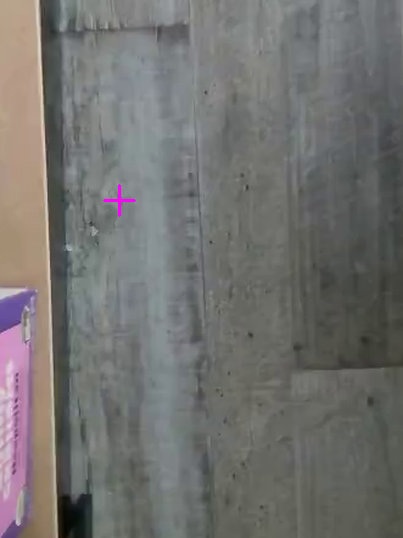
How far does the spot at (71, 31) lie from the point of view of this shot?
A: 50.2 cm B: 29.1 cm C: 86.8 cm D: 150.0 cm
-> A: 50.2 cm
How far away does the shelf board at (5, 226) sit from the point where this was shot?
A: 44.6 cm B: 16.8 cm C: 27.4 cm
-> A: 44.6 cm
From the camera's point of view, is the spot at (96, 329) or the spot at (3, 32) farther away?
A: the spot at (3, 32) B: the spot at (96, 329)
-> B: the spot at (96, 329)
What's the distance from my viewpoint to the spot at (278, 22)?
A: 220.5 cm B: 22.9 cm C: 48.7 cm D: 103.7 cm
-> C: 48.7 cm
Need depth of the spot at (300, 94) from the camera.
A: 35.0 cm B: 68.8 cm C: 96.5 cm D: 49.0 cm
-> D: 49.0 cm
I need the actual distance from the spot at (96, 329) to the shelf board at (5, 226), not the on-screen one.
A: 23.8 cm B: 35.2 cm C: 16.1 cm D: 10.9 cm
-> D: 10.9 cm
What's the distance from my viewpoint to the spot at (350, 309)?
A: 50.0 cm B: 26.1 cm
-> A: 50.0 cm
